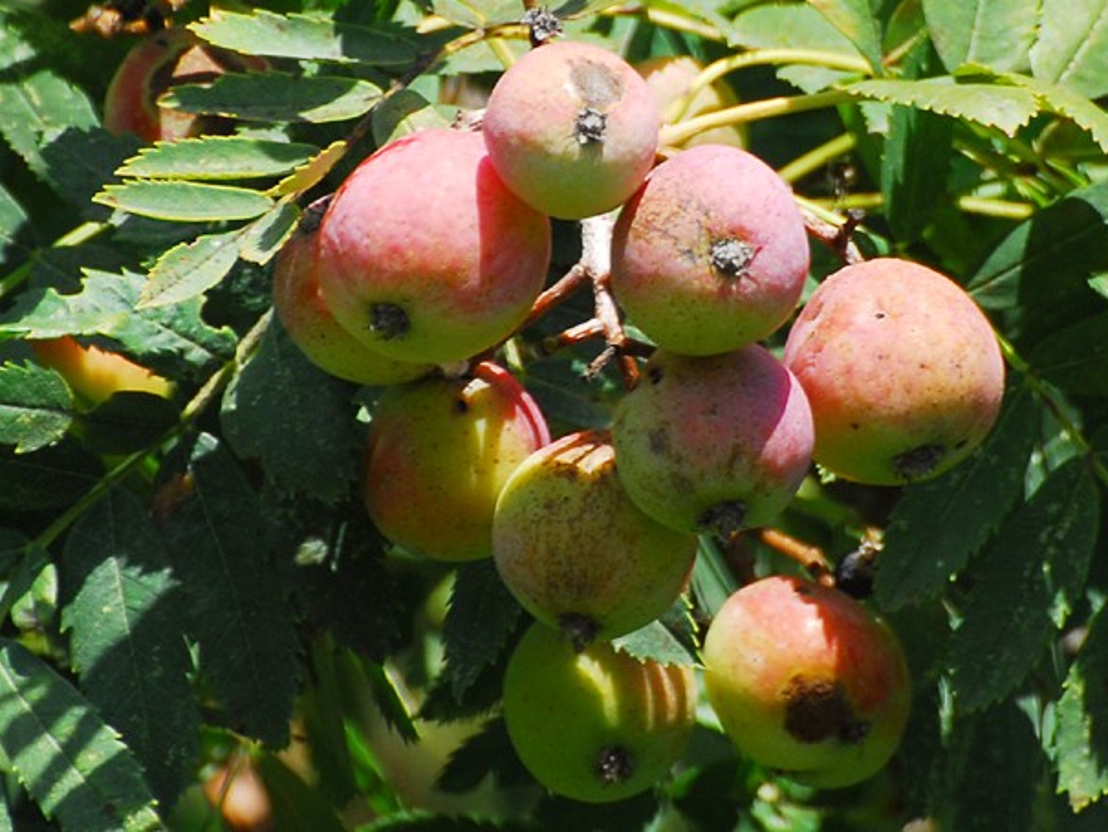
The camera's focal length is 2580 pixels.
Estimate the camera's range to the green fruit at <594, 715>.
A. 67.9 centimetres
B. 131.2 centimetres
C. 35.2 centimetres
C
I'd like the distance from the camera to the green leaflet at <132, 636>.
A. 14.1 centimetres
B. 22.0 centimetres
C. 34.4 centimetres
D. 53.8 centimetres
C
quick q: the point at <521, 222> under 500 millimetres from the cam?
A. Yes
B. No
A
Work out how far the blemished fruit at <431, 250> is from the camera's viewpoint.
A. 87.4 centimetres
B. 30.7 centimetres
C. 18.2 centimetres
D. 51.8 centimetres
B
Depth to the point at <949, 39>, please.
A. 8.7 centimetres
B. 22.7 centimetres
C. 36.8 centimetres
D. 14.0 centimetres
C
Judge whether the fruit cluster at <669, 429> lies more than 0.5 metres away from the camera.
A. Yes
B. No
B
